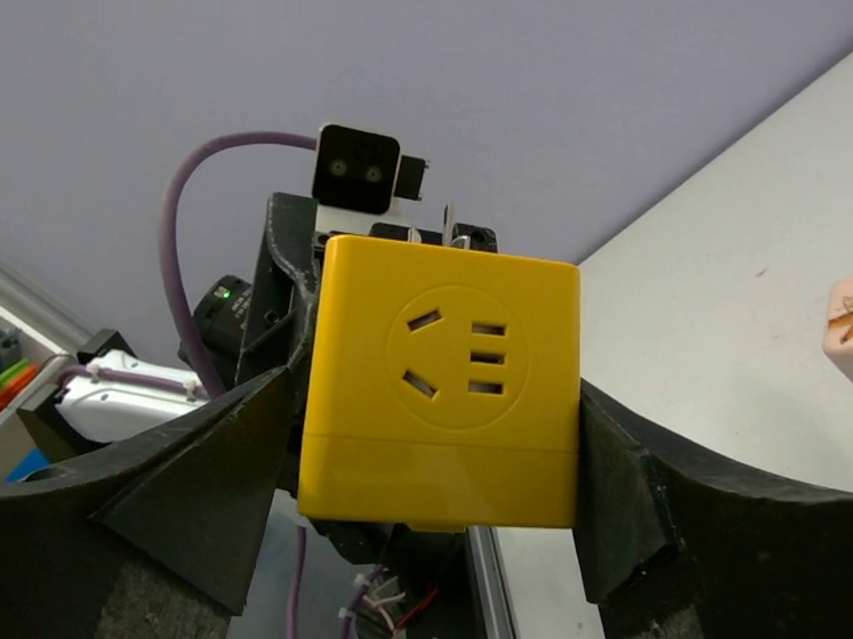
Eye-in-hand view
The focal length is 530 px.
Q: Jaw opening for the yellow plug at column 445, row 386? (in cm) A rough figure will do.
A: About 6cm across.
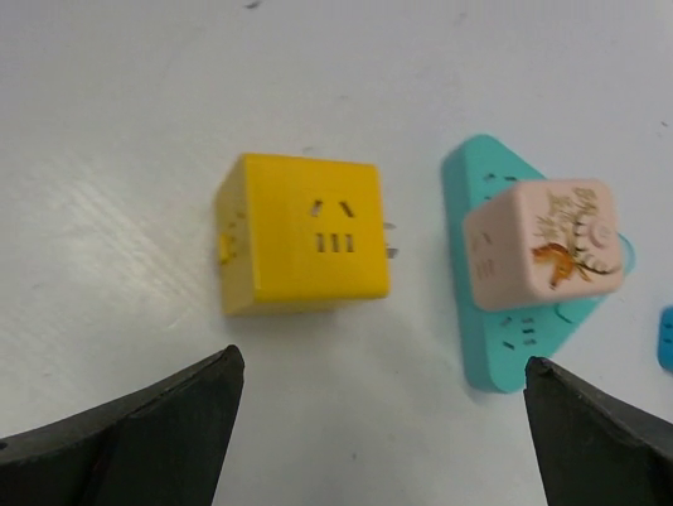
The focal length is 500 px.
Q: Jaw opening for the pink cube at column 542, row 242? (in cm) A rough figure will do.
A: About 7cm across.
